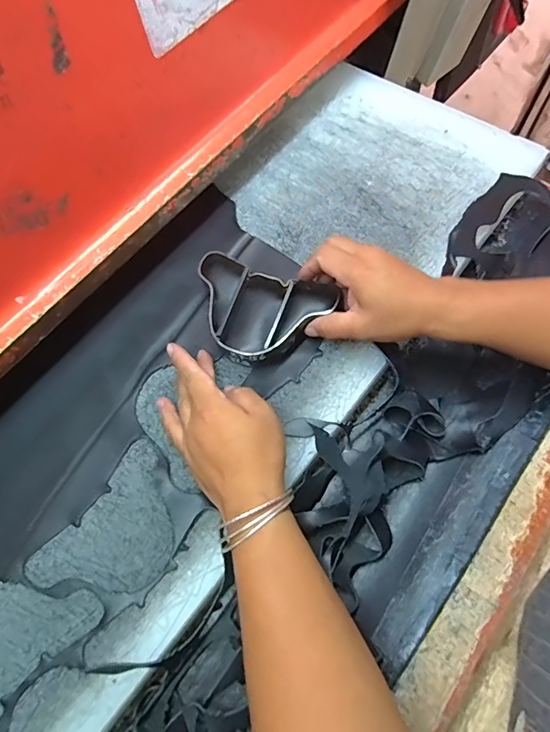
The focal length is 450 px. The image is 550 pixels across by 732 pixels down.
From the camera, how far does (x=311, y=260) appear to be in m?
0.398

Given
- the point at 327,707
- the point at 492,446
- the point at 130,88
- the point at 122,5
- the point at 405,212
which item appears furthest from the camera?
the point at 405,212

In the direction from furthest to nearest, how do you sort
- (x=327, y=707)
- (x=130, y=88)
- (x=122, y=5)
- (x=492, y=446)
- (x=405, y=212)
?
(x=405, y=212)
(x=492, y=446)
(x=130, y=88)
(x=122, y=5)
(x=327, y=707)

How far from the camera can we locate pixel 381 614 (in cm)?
36.3

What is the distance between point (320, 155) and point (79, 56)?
294mm

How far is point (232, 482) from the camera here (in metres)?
0.339

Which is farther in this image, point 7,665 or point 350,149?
point 350,149

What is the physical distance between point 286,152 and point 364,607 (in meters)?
0.487

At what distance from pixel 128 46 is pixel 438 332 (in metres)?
0.331

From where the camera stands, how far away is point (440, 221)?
480 mm

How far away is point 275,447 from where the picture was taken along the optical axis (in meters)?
0.349

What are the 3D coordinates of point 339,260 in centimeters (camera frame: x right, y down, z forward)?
(5.6, -9.1, 38.0)

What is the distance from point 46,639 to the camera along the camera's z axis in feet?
1.181

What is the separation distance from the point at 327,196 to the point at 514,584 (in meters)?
0.416

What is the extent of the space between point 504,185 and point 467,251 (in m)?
0.105

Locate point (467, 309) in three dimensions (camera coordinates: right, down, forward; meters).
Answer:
(0.157, -0.046, 0.358)

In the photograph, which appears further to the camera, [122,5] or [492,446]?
[492,446]

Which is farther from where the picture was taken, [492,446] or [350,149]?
[350,149]

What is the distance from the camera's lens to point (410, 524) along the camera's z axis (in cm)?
39.3

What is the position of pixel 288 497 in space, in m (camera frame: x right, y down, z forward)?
(0.011, 0.098, 0.344)

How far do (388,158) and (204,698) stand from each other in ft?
1.839

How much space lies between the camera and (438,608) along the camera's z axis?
1.155ft

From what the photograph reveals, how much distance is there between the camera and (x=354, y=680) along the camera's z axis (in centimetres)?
27.1
